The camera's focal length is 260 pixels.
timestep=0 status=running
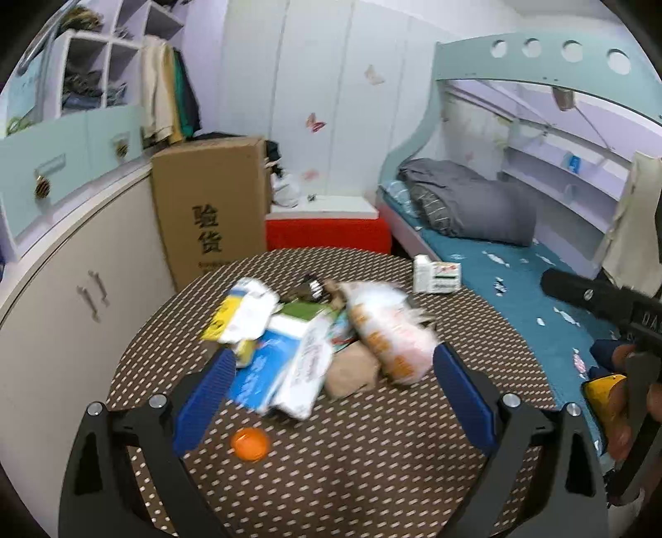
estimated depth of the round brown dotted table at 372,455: 186 mm
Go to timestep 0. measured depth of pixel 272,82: 1164 mm
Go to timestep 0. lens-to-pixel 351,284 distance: 352 mm
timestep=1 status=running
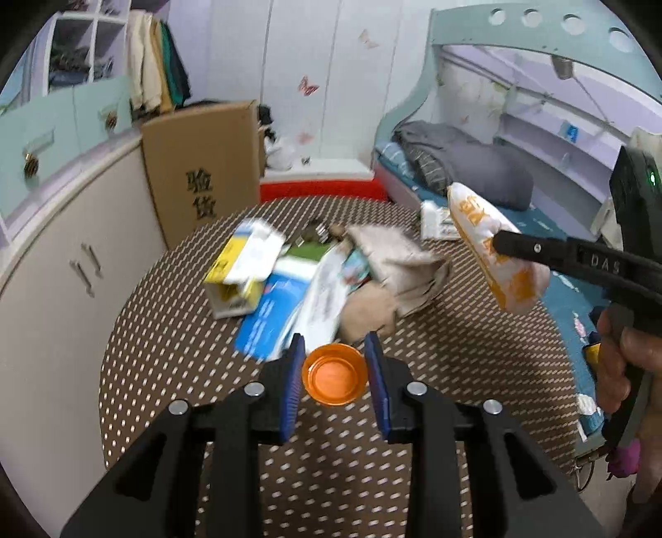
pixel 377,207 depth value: 428 mm
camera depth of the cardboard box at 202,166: 797 mm
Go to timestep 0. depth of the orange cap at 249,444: 176 mm
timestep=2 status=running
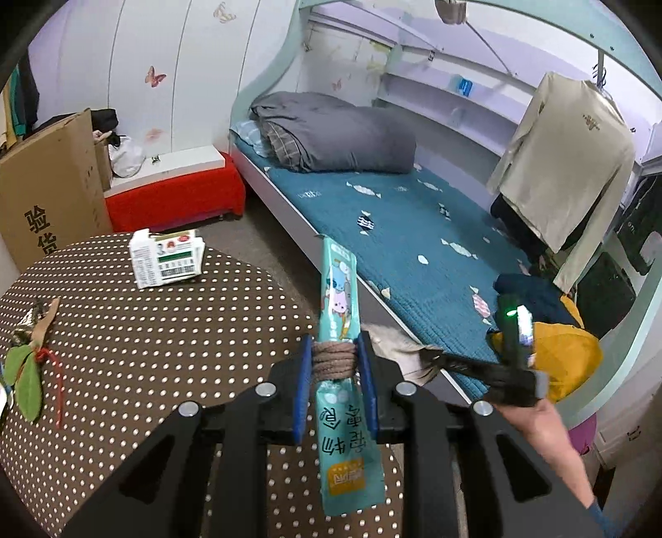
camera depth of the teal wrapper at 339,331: 120 mm
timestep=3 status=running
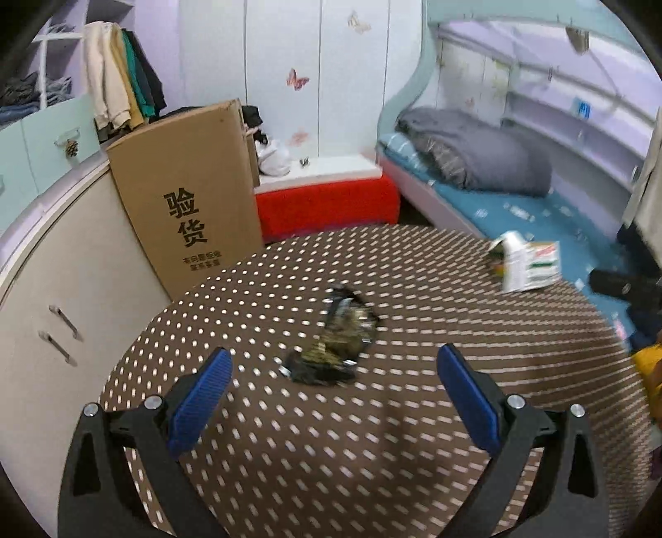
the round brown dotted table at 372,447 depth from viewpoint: 127 mm
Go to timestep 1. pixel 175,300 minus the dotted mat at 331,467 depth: 96 mm
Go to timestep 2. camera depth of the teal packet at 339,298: 130 mm
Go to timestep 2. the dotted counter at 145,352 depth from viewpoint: 171 mm
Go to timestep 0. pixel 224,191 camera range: 863 mm
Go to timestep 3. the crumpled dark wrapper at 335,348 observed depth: 158 mm
